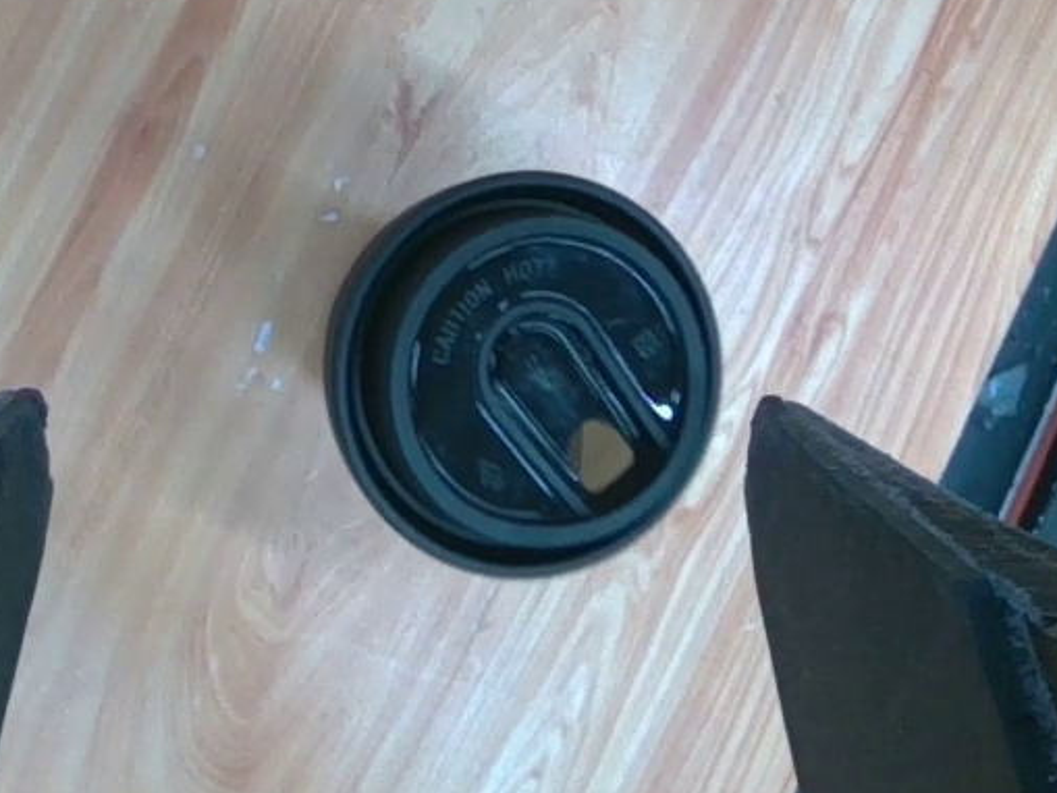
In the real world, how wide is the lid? 8.5 centimetres
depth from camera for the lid 28.3 centimetres
